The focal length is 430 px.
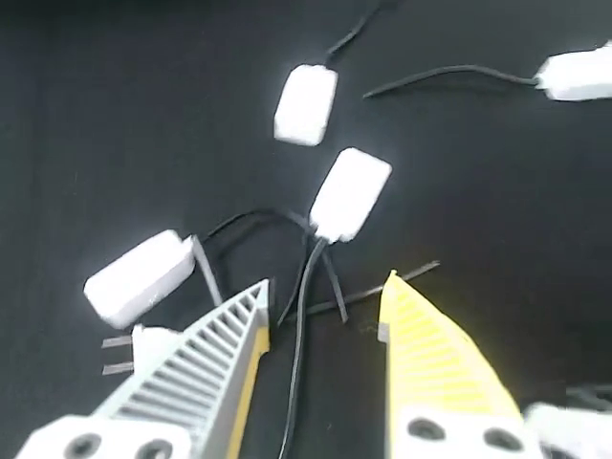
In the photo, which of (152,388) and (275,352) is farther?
(275,352)

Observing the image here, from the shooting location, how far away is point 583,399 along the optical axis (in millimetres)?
229

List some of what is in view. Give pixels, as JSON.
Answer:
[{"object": "thin black wire", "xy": [298, 363]}]

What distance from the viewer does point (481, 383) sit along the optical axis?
0.084m

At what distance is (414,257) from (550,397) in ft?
0.326

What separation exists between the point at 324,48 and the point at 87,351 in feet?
0.821

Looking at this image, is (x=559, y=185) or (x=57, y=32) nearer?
(x=559, y=185)

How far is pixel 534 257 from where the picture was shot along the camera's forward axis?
262 millimetres

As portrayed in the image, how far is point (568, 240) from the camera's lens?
0.878 feet

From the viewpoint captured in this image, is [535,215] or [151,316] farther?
[535,215]

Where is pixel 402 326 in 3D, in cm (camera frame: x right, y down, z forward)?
(2.6, 2.5, 10.5)

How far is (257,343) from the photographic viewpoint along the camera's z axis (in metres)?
0.115

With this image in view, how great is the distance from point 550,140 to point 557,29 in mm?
110

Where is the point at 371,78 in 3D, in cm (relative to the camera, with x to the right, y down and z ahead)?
(5.4, -10.3, 31.0)

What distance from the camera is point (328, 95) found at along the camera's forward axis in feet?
0.902

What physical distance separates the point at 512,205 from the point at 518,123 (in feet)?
0.214

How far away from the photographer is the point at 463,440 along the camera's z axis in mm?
70

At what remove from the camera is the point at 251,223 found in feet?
0.850
